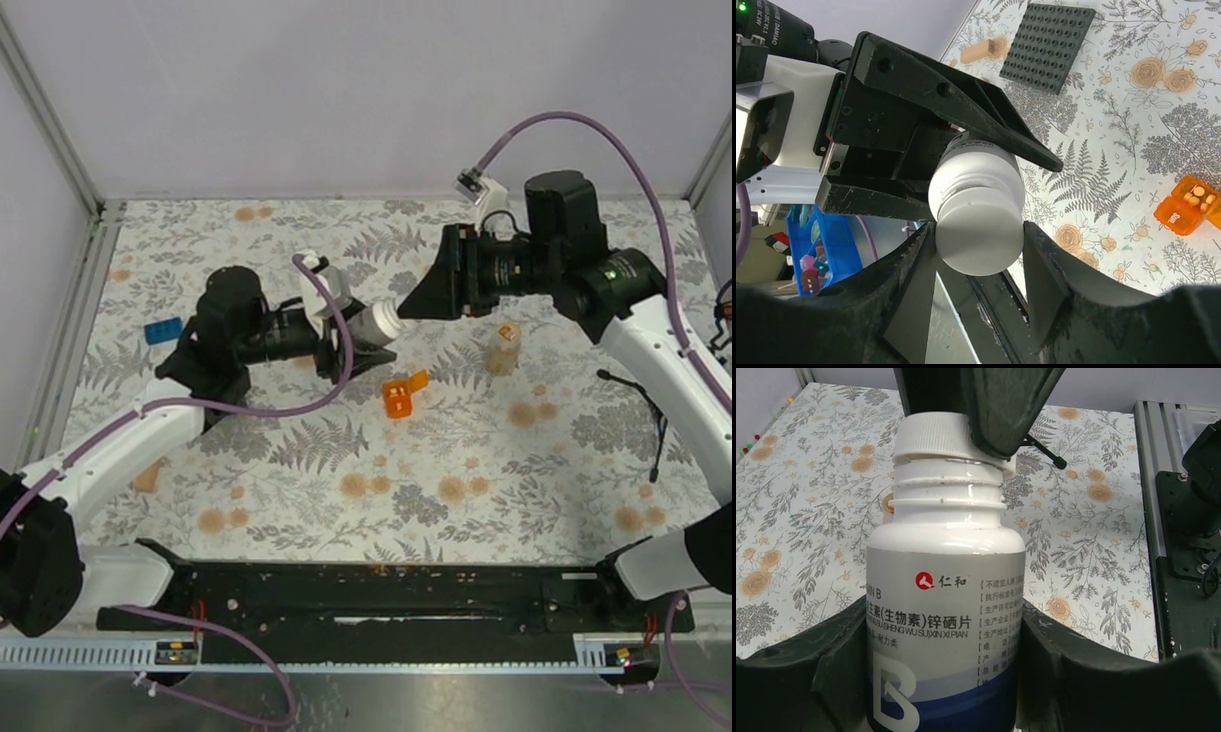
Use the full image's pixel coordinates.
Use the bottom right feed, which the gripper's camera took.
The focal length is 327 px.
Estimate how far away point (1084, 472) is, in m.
0.546
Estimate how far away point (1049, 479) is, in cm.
53.8
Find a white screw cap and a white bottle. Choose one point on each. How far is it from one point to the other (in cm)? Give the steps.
White screw cap: at (936, 440), depth: about 8.7 cm
White bottle: at (943, 595), depth: about 8.3 cm
Offset across the image: about 4.1 cm
Depth offset = 8.7 - 8.3 = 0.4 cm
Straight-line distance = sqrt(offset across the image^2 + depth offset^2) = sqrt(4.1^2 + 0.4^2) = 4.1 cm
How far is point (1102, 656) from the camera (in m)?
0.071
